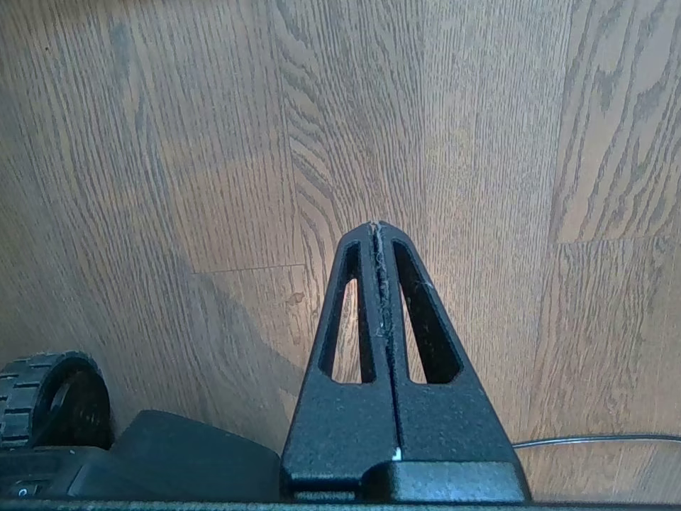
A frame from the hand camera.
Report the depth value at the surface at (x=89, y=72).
~40.1 centimeters

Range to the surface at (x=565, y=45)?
~39.0 centimeters

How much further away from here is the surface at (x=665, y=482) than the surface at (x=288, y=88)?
~19.1 centimeters

